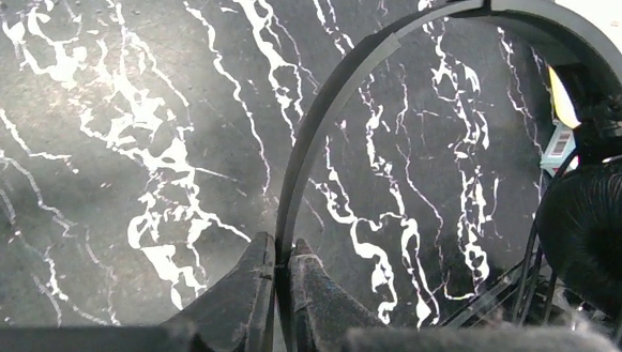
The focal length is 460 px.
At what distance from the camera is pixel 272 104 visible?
333mm

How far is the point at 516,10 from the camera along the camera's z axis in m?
0.13

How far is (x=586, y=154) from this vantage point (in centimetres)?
17.1

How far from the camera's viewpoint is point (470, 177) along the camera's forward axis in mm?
435

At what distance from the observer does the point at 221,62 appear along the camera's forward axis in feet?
1.03

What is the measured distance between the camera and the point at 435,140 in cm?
41.2

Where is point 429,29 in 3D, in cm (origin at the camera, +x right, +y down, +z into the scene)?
(10.1, -12.4, 40.1)

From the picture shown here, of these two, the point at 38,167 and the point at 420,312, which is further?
the point at 420,312

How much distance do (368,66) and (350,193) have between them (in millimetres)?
245

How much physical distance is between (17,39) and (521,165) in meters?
0.44

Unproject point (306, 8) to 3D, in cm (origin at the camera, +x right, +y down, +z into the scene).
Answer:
(-0.4, -12.3, 34.3)

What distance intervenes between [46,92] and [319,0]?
0.653ft

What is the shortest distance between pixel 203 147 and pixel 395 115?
0.17 metres

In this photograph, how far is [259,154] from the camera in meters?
0.33

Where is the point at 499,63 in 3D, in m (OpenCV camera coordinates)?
(0.177, -0.105, 0.445)

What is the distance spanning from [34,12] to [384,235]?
0.965 ft

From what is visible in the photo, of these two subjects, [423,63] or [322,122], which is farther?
[423,63]

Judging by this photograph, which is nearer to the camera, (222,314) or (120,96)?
(222,314)

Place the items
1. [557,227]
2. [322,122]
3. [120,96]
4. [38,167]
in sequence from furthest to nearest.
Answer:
[120,96]
[38,167]
[557,227]
[322,122]

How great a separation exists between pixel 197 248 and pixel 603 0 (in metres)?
0.40

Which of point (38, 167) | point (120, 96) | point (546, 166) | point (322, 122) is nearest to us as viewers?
point (322, 122)

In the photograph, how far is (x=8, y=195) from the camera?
255 millimetres

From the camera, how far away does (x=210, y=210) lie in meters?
0.32
